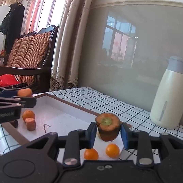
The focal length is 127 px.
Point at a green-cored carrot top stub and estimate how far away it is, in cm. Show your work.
Position in the image: (108, 126)
Endpoints: (106, 113), (112, 140)
Apparent size = sqrt((112 - 106)^2 + (140 - 113)^2) = 28 px
Actual size: about 3.3 cm
Distance from the camera = focal length * actual size / apparent size = 127 * 3.3 / 28 = 15.0 cm
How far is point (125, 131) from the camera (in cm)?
10.9
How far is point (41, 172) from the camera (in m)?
0.043
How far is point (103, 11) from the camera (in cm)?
67.1
